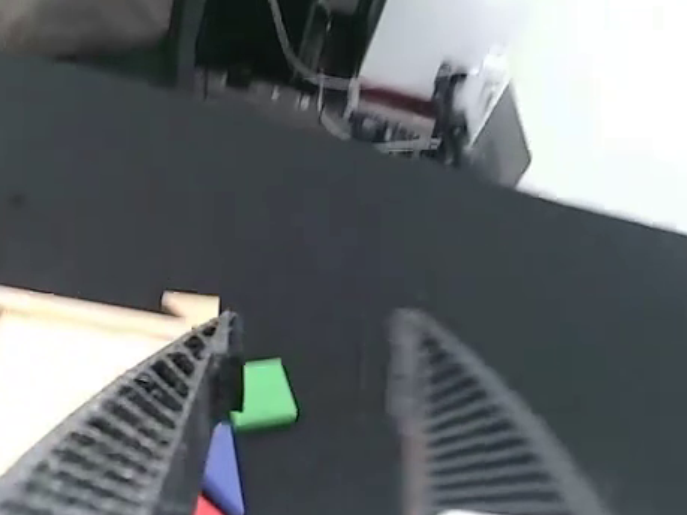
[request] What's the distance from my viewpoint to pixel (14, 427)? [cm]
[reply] About 33.5 cm from the camera.
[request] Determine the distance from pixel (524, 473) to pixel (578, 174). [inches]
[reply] About 52.7 in, straight-line.
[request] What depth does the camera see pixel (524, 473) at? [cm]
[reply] Estimated at 8.8 cm.
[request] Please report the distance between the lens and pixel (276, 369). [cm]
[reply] Its depth is about 39.6 cm.
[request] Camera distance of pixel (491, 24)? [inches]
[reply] I'd say 61.1 in.
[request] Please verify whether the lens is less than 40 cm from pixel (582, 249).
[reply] No
